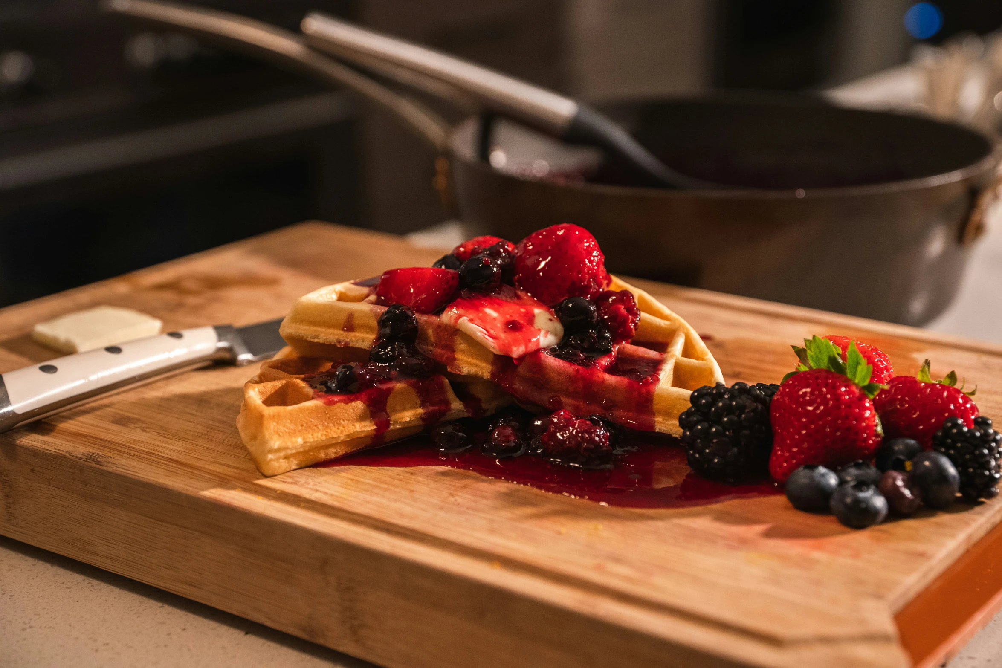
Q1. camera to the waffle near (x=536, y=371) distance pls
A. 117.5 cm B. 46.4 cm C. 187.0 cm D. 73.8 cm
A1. B.

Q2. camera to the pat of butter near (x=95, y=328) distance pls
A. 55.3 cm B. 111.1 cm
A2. A.

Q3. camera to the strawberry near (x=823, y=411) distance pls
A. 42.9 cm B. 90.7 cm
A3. A.

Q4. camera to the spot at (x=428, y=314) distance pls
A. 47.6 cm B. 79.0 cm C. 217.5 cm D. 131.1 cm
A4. A.

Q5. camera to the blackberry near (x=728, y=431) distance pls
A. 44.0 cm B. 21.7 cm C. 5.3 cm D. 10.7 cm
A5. A.

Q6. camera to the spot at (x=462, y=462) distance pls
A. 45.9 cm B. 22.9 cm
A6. A.

